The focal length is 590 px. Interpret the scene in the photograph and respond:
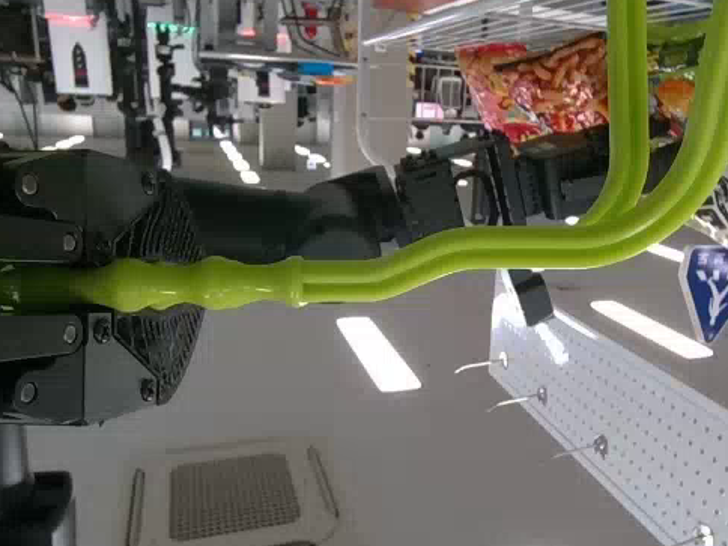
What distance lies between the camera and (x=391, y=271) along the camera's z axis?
159 mm

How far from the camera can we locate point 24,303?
13.8 centimetres

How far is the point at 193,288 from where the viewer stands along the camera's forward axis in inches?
5.87

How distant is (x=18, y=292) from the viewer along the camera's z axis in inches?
5.41

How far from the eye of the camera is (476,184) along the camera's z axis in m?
0.422

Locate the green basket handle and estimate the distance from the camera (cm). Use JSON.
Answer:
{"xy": [450, 250], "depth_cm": 16.4}
